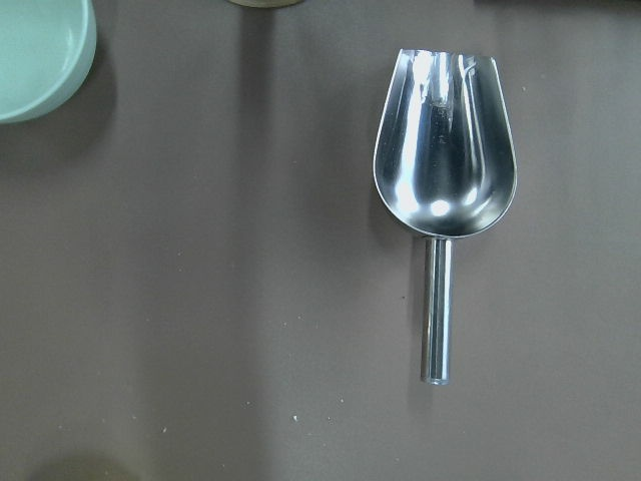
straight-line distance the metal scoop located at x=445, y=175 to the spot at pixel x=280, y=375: 188 millimeters
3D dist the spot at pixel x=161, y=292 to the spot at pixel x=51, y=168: 123 millimeters
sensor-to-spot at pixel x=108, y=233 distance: 344 millimeters
